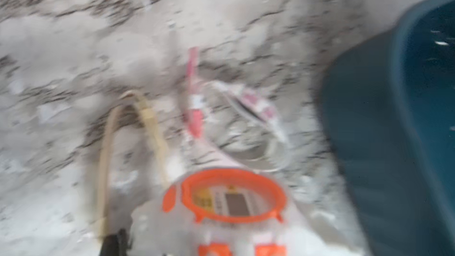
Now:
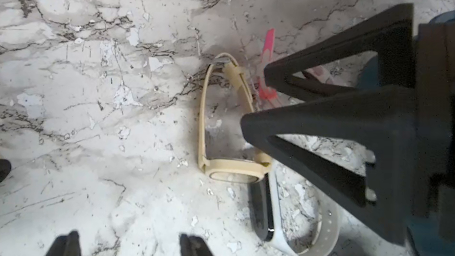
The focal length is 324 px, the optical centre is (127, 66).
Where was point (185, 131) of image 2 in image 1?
[88, 194]
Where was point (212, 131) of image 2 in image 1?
[125, 187]
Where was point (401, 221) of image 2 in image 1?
moved
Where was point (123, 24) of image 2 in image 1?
[2, 67]
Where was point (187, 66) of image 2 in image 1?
[90, 108]
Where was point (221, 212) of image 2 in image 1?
out of view
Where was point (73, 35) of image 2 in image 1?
out of view
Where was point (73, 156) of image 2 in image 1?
out of view
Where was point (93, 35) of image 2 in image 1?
out of view
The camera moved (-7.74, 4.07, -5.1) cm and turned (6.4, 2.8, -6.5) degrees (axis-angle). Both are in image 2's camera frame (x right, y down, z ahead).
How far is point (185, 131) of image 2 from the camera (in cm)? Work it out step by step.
Match in image 1: (88, 194)
Lens distortion: small, but non-square pixels can throw off triangulation
Depth by eye ≈ 21.9 cm
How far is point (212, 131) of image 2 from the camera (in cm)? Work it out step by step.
Match in image 1: (125, 187)
Lens distortion: small, but non-square pixels can throw off triangulation
Depth by eye ≈ 22.5 cm
